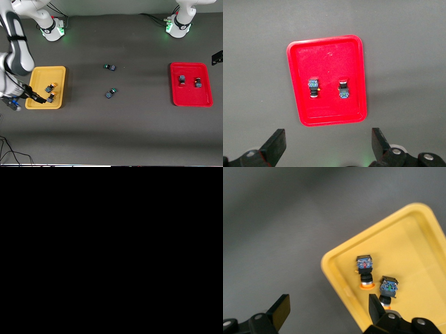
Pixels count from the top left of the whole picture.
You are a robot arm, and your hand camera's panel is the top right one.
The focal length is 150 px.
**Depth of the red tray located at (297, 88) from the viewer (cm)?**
57.3 cm.

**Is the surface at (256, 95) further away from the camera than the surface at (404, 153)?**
Yes.

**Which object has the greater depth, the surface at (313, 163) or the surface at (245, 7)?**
The surface at (313, 163).

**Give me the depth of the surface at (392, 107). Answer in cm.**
59.7 cm.

